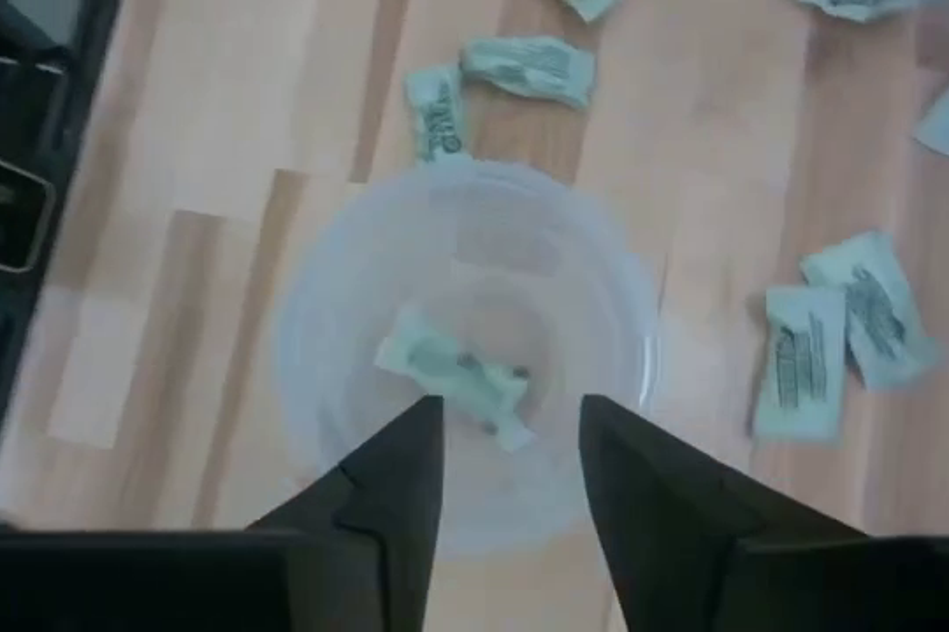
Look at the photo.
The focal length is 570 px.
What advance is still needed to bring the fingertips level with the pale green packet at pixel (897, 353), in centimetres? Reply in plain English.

The forward distance from the fingertips along the gripper's pointing direction to the pale green packet at pixel (897, 353) is 11.5 centimetres.

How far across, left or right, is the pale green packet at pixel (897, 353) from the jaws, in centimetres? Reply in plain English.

Lining my fingers up with the pale green packet at pixel (897, 353) takes a sideways move of 16.8 centimetres right.

